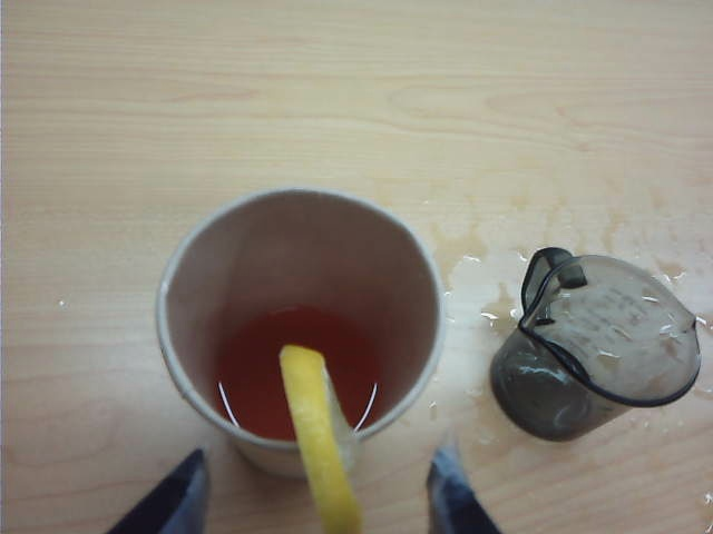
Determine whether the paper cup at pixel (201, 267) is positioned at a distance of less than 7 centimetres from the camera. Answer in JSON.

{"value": false}

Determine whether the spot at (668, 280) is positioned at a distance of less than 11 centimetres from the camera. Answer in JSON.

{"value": false}

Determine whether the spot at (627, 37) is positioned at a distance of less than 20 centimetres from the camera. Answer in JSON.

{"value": false}

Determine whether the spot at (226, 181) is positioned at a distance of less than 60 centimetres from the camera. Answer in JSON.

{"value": true}

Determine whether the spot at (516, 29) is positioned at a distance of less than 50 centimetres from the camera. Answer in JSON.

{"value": true}

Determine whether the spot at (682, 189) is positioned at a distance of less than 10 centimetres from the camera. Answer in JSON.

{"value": false}

